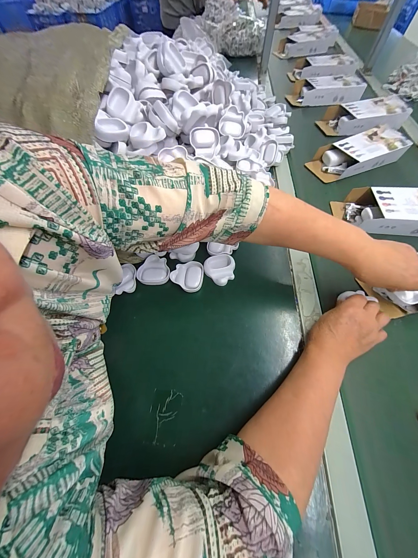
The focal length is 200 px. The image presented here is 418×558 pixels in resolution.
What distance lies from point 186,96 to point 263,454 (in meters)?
0.614

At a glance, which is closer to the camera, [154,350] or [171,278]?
[154,350]

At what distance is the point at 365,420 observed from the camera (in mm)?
296

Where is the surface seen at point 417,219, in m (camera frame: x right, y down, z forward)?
(0.411, -0.117, 0.404)

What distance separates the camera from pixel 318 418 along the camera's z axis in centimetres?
24.1

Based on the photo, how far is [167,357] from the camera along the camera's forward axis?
342mm

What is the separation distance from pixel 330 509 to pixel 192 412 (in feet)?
0.646

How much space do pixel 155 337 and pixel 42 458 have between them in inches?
8.42

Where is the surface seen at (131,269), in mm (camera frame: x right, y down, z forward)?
(-158, -20, 416)

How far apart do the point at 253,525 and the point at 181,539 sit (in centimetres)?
6.6

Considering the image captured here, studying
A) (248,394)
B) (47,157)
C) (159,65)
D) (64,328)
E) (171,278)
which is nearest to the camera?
(47,157)

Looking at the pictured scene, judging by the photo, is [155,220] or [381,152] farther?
[381,152]

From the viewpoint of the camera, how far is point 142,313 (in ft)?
1.257

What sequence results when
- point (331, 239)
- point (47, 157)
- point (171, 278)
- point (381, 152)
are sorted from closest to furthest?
point (47, 157) → point (331, 239) → point (171, 278) → point (381, 152)

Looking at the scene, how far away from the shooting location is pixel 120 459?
272 millimetres

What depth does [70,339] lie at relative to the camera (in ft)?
0.785

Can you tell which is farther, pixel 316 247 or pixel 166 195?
pixel 316 247

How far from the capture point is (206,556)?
0.536 feet

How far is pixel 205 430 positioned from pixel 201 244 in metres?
0.314

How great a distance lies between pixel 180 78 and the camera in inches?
17.21

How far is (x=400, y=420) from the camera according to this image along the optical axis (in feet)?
0.961

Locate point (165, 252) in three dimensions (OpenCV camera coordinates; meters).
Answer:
(-0.090, -0.054, 0.422)

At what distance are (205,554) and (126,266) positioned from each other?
38.4cm
